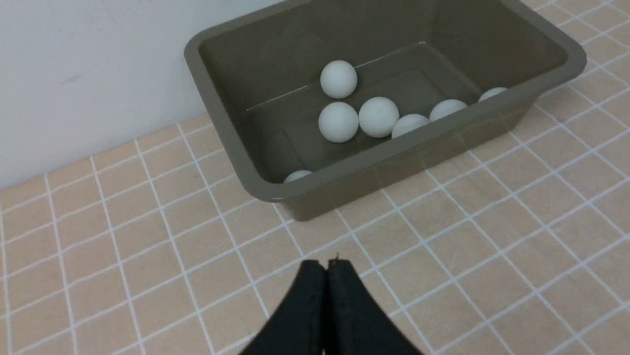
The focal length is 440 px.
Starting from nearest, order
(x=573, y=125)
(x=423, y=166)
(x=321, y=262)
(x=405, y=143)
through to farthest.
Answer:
(x=405, y=143)
(x=321, y=262)
(x=423, y=166)
(x=573, y=125)

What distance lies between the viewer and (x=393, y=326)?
0.276 ft

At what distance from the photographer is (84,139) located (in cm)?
46.9

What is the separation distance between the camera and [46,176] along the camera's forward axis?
46.4cm

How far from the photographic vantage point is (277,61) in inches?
18.68

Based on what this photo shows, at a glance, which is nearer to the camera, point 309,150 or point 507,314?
point 507,314

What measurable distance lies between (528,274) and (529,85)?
149 millimetres

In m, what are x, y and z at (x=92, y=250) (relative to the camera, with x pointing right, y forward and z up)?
(-0.202, 0.403, -0.061)

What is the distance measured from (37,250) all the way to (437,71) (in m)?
0.45

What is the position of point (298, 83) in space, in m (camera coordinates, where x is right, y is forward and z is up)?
(-0.021, 0.505, 0.114)

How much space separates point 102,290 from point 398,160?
10.70 inches

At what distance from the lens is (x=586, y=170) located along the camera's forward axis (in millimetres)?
407

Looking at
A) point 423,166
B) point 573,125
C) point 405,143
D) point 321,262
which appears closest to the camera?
point 405,143

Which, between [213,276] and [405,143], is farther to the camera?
[213,276]

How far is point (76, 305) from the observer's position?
371mm

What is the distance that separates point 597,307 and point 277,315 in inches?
13.15

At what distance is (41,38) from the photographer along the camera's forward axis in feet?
1.25

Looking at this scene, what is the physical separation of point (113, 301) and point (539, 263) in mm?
348

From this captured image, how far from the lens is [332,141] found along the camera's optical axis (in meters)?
0.44

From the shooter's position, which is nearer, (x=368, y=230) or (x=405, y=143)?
(x=405, y=143)

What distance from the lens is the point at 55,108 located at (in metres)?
0.43

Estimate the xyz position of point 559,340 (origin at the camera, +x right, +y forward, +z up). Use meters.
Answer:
(0.174, 0.321, -0.113)

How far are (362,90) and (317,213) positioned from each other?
0.580ft
